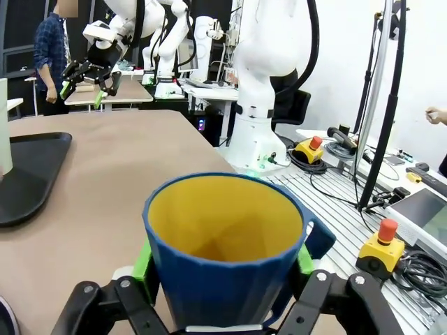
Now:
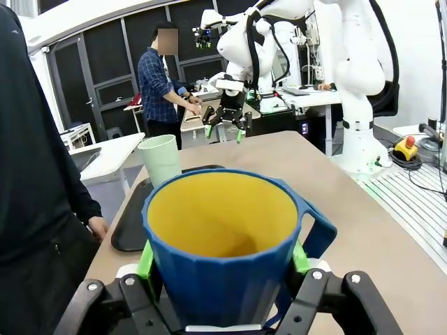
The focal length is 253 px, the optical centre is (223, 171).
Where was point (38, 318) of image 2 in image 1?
out of view
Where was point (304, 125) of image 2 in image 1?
[201, 122]
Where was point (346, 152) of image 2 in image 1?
[235, 142]
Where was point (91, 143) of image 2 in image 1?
out of view
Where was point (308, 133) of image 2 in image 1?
[204, 130]
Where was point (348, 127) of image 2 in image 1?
[241, 112]
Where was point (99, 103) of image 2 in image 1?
[4, 70]
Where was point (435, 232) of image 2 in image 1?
[343, 248]
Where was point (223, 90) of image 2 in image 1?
[94, 40]
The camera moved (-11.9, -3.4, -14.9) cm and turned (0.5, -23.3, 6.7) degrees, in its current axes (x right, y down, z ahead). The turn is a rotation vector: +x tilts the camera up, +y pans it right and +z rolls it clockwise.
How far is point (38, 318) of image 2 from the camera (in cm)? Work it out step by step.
Same point in image 1: out of view, so can't triangulate
Depth: about 28.9 cm
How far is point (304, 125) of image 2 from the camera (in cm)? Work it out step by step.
Same point in image 1: (201, 122)
Lens distortion: small
With the camera's turn undone = (201, 122) rotated by (-0.5, 23.3, -6.7) degrees = (301, 119)
Disparity in y = 119 - 125 = -6 px, too small to triangulate
Depth: about 270.2 cm
